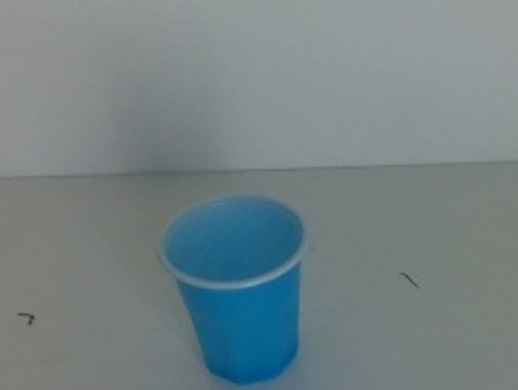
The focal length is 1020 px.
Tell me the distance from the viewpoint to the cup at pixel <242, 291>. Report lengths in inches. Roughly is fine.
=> It's roughly 18 inches from the lens.
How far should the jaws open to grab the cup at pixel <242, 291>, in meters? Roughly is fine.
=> The cup at pixel <242, 291>: about 0.06 meters.
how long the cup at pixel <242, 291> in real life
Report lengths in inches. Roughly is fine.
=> Roughly 4 inches at its longest.
